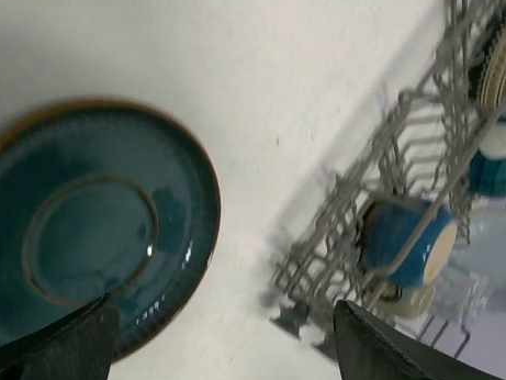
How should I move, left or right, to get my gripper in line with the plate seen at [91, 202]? left
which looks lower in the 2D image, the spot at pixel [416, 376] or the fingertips the spot at pixel [416, 376]
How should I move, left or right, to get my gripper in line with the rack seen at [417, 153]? right
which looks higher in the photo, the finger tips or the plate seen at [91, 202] the plate seen at [91, 202]
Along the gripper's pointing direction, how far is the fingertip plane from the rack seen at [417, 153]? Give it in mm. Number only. 275
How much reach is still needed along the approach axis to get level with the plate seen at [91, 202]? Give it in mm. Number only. 60
